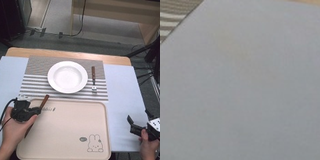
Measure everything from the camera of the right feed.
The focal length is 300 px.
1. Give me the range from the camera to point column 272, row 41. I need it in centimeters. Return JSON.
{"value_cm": 31.5}
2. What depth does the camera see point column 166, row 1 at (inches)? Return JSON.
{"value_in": 14.7}
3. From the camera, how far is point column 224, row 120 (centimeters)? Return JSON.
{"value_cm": 20.4}
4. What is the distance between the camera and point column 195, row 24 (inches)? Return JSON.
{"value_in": 13.0}
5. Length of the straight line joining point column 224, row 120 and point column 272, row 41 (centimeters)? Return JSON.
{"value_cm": 13.7}
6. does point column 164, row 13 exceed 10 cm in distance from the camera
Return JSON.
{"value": true}
